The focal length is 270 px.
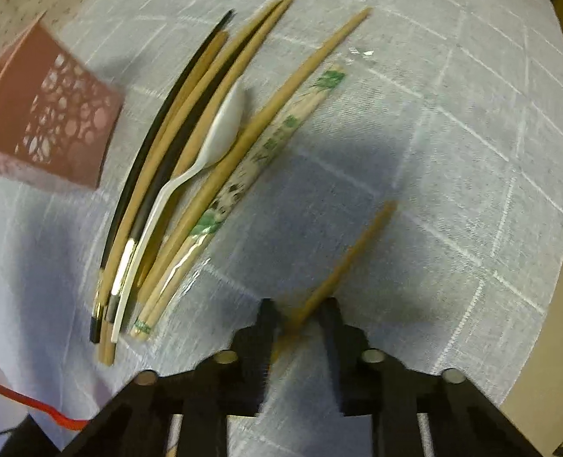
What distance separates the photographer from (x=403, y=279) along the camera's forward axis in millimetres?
116

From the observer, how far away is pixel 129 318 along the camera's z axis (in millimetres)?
128

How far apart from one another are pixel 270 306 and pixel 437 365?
0.094 metres

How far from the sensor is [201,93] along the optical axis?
5.04 inches

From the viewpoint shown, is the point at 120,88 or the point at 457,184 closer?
the point at 457,184

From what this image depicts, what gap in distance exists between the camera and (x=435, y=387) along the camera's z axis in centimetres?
6.3

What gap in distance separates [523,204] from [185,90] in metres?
0.210

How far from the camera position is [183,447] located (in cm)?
4.5

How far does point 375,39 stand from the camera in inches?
5.19

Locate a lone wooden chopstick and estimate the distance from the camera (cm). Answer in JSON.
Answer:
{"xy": [351, 256], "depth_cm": 12.0}

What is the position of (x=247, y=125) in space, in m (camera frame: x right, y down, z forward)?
(-0.018, -0.052, 0.129)

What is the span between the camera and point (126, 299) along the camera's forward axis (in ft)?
0.395

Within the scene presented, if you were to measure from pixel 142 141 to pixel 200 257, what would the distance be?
0.265 ft

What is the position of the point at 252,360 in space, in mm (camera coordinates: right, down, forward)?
(-10, 43, 81)

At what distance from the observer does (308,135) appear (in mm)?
129

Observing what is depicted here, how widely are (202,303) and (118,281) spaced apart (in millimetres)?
48

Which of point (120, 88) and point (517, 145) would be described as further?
point (120, 88)
